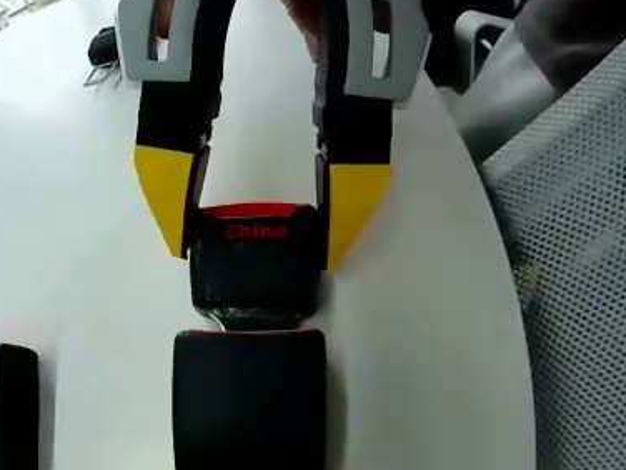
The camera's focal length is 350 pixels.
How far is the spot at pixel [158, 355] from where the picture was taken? 13.0 centimeters
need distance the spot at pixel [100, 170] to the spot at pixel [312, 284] 14.3 centimeters
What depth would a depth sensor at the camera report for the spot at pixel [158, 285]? 14.5 centimeters
